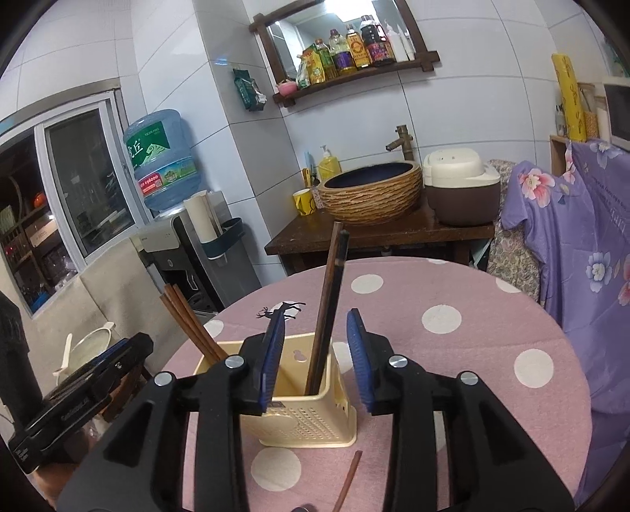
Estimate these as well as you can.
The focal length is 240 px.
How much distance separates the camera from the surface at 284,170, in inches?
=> 41.7 inches
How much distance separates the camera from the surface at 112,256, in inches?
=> 29.6 inches
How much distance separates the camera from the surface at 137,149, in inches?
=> 25.5 inches
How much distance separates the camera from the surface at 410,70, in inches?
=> 29.0 inches
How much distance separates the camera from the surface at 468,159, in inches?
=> 19.7 inches
